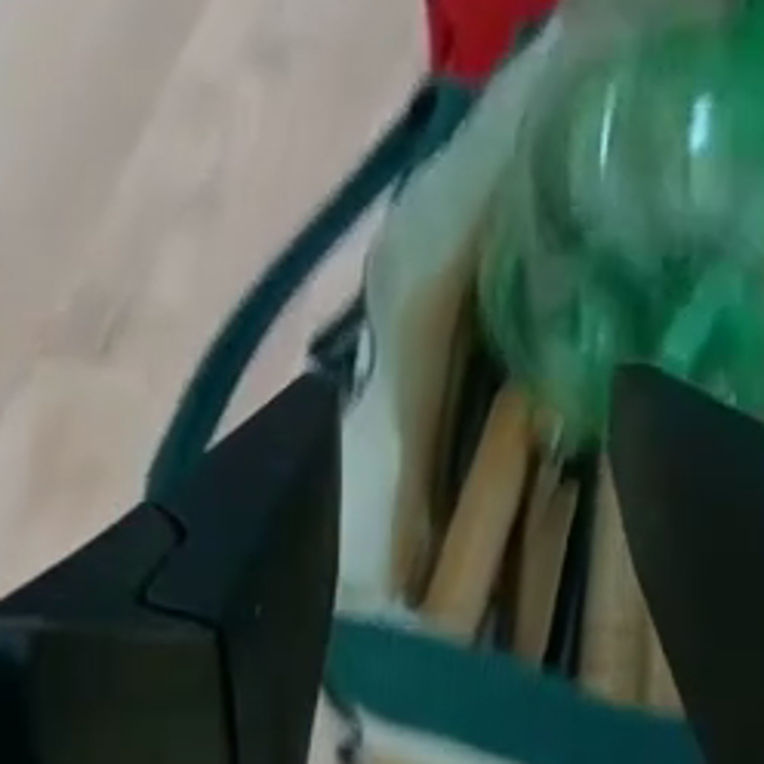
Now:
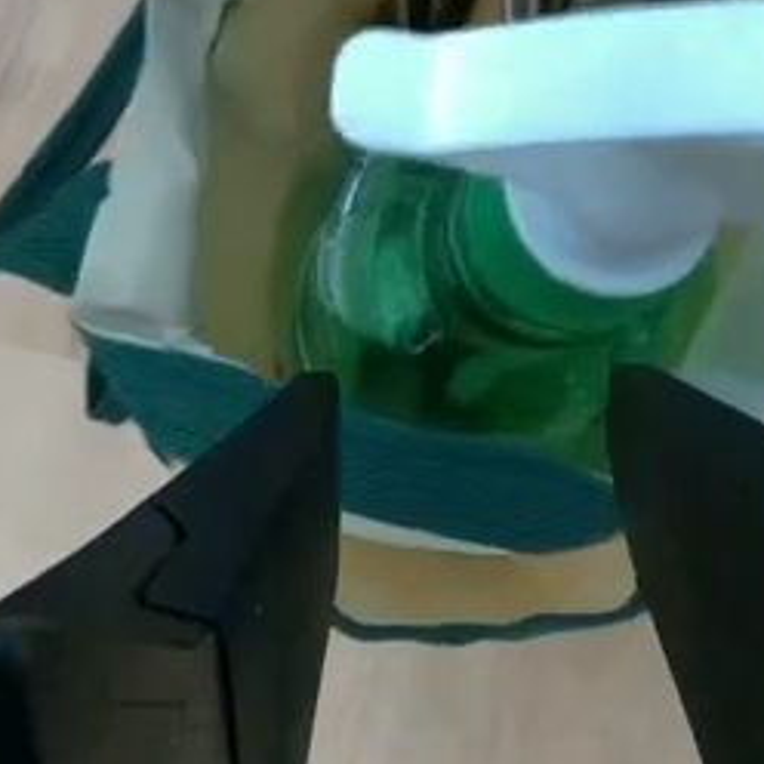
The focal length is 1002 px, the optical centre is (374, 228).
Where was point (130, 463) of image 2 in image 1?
hidden
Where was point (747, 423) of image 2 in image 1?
on the gripper
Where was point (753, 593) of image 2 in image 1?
on the gripper
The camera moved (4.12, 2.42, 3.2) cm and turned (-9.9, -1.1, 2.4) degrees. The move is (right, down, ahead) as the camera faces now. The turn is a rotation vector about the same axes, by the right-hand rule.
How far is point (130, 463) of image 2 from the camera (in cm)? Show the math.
Match in image 1: hidden, so can't triangulate
Depth by eye ≈ 29.4 cm
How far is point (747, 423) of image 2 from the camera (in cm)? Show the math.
Match in image 1: it moves with the camera, so can't triangulate
Depth by eye ≈ 8.8 cm
